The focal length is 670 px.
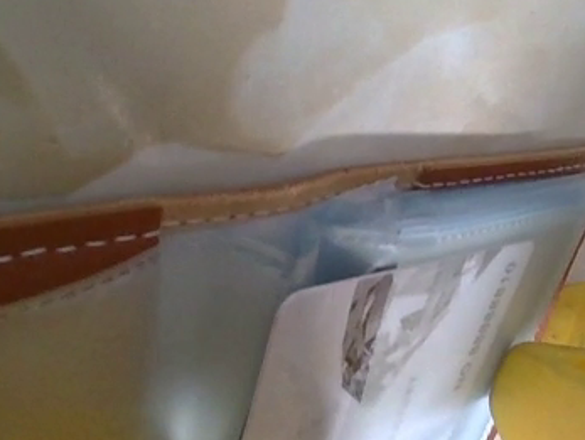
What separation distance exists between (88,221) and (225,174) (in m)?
0.02

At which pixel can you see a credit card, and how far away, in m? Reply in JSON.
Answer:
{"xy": [386, 346], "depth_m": 0.095}

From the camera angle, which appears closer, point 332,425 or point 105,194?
point 105,194

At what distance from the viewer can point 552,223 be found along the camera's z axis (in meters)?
0.11

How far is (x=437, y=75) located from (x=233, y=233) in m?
0.04

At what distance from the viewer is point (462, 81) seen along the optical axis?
9.5 centimetres

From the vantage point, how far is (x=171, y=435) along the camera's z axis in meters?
0.08

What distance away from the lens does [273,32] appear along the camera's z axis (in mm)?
70

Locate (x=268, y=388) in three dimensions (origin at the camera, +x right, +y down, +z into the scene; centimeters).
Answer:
(-0.3, 2.2, 8.5)

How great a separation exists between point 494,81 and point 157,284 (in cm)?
5.9

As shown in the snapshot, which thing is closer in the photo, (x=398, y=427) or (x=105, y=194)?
(x=105, y=194)

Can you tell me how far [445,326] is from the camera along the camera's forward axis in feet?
0.34

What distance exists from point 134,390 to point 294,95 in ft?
0.13

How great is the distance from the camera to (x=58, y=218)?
0.06 metres

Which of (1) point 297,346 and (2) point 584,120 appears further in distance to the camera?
(2) point 584,120

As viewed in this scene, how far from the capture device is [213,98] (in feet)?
0.23

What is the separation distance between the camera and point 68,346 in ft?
0.22

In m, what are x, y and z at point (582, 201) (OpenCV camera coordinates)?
(0.050, -0.003, 0.117)
